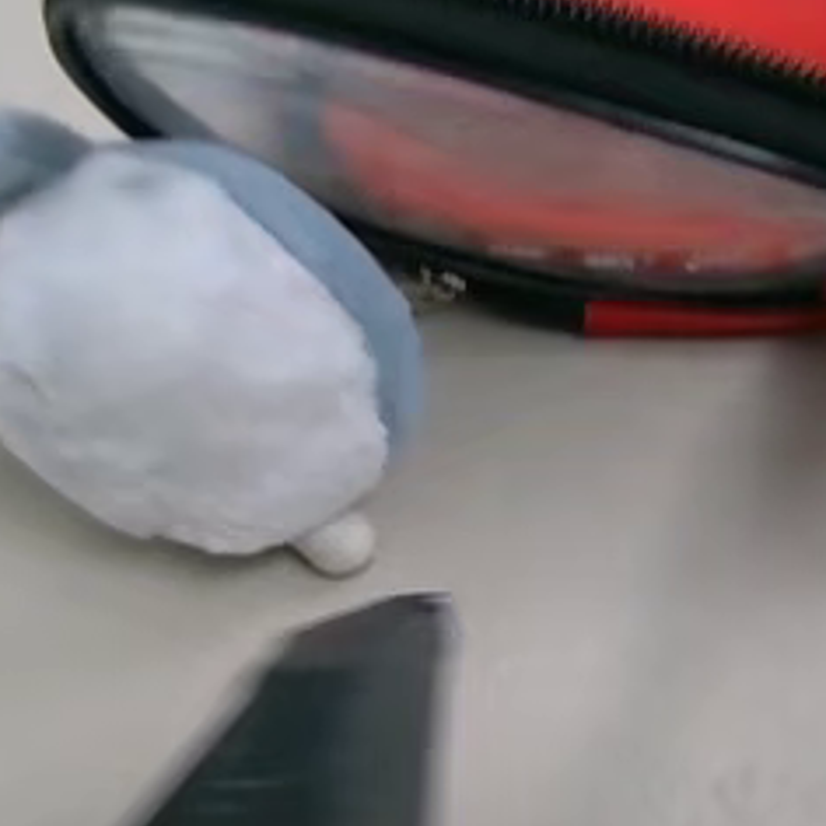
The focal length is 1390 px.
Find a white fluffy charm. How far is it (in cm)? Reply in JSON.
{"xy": [187, 348], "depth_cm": 19.4}
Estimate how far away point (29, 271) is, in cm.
19.5
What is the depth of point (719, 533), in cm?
23.4
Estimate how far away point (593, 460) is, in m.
0.25
